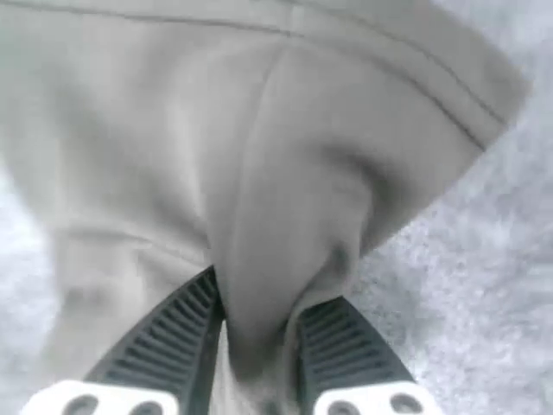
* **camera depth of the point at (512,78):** 4.9 in.
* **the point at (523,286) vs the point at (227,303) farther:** The point at (523,286).
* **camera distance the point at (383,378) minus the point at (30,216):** -3.3 in.
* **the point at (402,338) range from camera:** 6.3 in.
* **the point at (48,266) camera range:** 6.8 in.
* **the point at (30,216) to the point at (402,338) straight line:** 6.4 in.
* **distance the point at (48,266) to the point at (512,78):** 7.7 in.
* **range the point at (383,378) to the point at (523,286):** 3.7 in.
